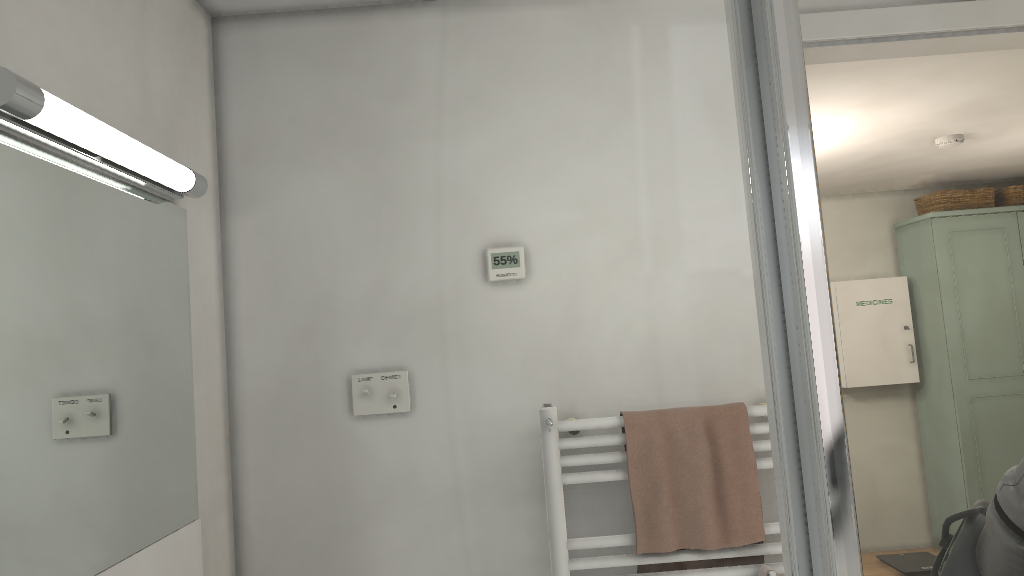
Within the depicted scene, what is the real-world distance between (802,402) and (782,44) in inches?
10.83

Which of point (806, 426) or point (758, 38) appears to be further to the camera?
point (758, 38)

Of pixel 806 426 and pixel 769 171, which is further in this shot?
pixel 769 171

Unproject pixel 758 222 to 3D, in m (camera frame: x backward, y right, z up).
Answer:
(-0.565, 0.199, 0.053)

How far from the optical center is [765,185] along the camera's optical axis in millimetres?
567

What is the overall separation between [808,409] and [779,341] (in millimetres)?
59

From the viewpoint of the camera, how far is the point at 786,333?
1.827 ft

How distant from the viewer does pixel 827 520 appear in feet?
1.67

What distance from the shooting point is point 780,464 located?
55.2cm

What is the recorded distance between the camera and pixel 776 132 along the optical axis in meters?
0.54

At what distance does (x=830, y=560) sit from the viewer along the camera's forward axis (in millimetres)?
508

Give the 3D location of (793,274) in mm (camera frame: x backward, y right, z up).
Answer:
(-532, 215, 10)

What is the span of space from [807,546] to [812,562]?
0.039ft

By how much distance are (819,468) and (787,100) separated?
277mm

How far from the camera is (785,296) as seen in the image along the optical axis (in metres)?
0.55

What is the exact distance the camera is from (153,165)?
1.09m

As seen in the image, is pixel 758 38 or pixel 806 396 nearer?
pixel 806 396

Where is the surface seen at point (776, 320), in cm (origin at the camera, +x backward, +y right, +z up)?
(-55.8, 21.1, -2.6)

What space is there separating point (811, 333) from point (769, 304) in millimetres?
48

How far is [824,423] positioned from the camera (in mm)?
514

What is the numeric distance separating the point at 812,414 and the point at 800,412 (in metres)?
0.02
